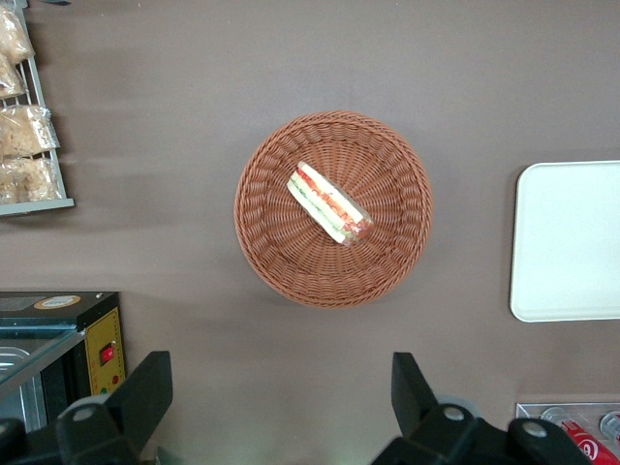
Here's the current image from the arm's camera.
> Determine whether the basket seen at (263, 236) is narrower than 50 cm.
yes
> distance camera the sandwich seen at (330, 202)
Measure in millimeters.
507 mm
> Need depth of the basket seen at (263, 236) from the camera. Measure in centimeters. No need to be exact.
60 cm
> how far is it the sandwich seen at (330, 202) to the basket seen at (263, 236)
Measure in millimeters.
143 mm
